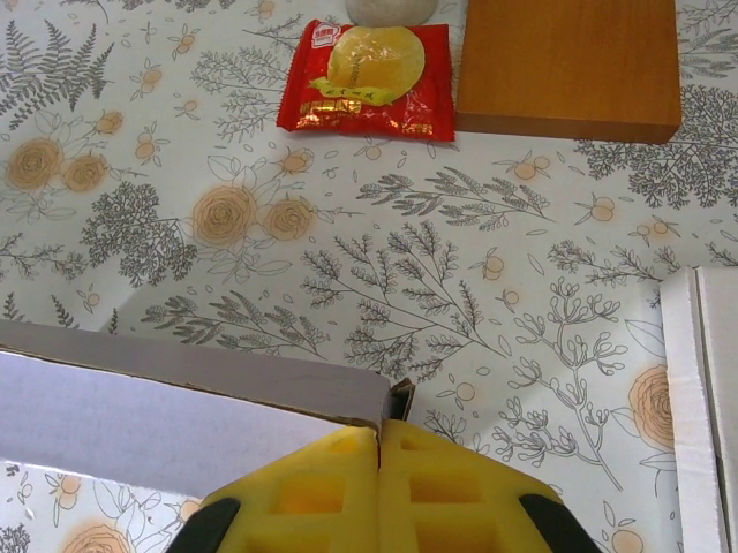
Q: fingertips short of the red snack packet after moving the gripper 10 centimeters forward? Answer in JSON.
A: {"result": true}
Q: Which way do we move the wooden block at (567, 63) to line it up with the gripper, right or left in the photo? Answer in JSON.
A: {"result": "left"}
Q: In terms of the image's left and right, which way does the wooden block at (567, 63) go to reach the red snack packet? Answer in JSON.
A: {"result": "left"}
